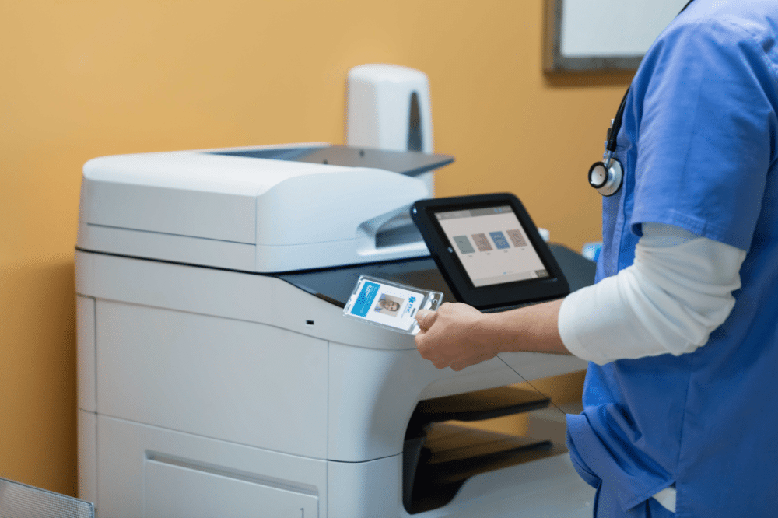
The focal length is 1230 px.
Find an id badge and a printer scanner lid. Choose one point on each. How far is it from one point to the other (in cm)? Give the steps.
Id badge: at (390, 304), depth ≈ 146.3 cm
Printer scanner lid: at (255, 205), depth ≈ 152.7 cm
Offset across the image ≈ 20.6 cm
Depth offset = 152.7 - 146.3 = 6.4 cm
Distance = √(offset across the image² + depth offset²) = √(20.6² + 6.4²) = 21.6 cm
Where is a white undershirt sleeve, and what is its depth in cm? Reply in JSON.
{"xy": [654, 299], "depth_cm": 120.6}
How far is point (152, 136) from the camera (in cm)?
195.1
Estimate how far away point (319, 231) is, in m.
1.566
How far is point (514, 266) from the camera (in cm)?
157.9
